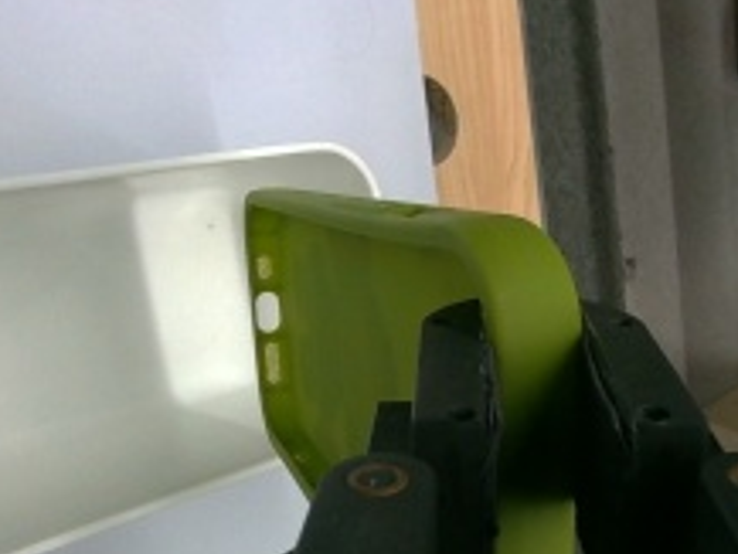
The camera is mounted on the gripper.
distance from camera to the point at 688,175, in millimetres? 1605 millimetres
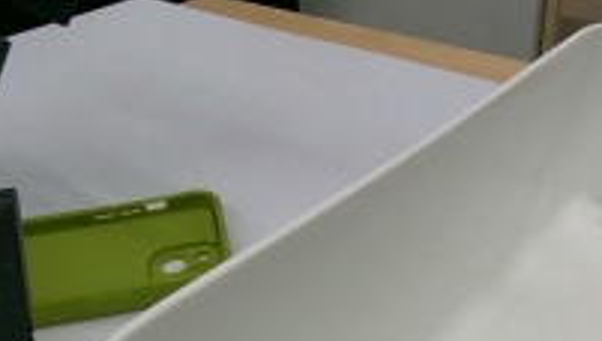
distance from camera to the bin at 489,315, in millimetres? 269 millimetres
